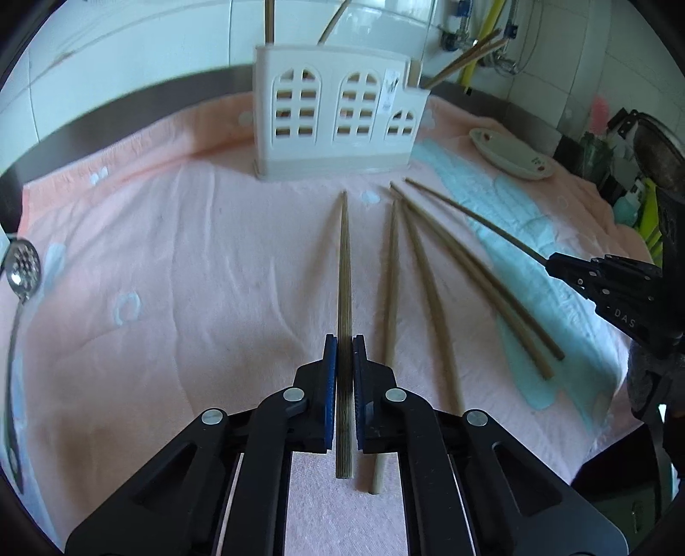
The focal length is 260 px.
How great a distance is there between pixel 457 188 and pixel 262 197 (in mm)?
231

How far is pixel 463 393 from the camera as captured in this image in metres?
0.136

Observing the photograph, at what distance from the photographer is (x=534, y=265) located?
0.738 feet

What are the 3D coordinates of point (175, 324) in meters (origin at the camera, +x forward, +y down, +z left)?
(0.140, 0.030, 0.107)

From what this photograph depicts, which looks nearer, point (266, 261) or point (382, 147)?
point (266, 261)

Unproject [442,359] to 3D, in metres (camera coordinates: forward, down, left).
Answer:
(0.150, 0.052, -0.060)

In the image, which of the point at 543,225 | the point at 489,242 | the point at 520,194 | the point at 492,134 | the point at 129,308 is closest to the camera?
the point at 129,308

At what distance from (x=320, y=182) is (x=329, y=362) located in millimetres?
213

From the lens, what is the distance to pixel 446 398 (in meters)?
0.134

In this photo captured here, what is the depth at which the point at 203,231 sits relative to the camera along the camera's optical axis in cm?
19.5

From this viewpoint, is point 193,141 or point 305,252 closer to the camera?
point 305,252

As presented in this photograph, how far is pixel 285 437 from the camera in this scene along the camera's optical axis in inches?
2.15

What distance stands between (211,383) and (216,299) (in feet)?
0.186

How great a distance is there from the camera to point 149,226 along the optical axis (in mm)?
191

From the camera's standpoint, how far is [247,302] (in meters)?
0.159

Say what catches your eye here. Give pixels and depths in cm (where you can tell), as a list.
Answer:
- wooden chopstick [343,265]: 18.2 cm
- slotted metal spoon [22,265]
- pink towel [171,265]: 16.8 cm
- white utensil holder [338,124]: 23.1 cm

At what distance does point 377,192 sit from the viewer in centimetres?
26.2

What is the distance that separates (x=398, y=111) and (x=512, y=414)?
0.296 metres
